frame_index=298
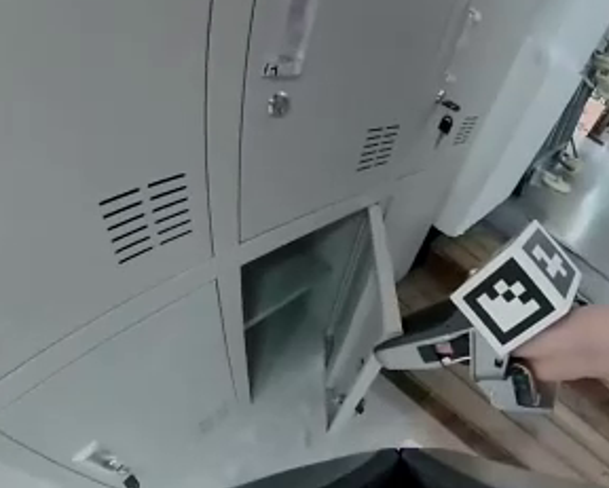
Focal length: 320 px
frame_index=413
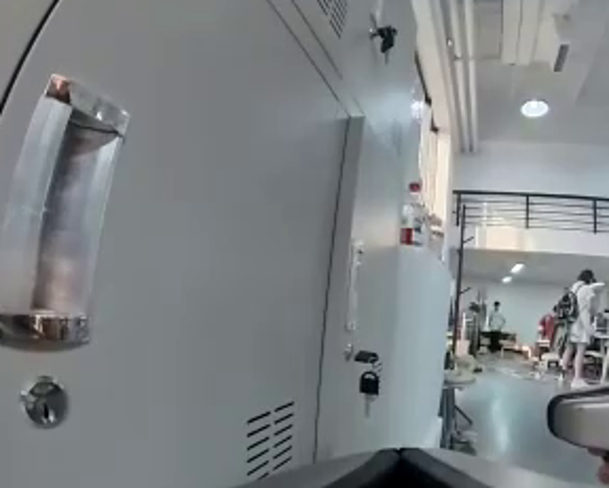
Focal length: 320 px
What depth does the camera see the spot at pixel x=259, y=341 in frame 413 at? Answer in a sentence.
In camera coordinates, the spot at pixel x=259, y=341 in frame 413 has a depth of 24.6cm.
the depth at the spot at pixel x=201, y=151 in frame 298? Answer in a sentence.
In camera coordinates, the spot at pixel x=201, y=151 in frame 298 has a depth of 25.7cm.
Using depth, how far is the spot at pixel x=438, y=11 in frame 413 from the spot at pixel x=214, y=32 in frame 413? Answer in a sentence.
A string stretched from the spot at pixel x=438, y=11 in frame 413 to the spot at pixel x=214, y=32 in frame 413 would measure 478.1cm.
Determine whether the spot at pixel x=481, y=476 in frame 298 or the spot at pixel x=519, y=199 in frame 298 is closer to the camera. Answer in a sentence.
Of the spot at pixel x=481, y=476 in frame 298 and the spot at pixel x=519, y=199 in frame 298, the shallower in depth is the spot at pixel x=481, y=476 in frame 298.
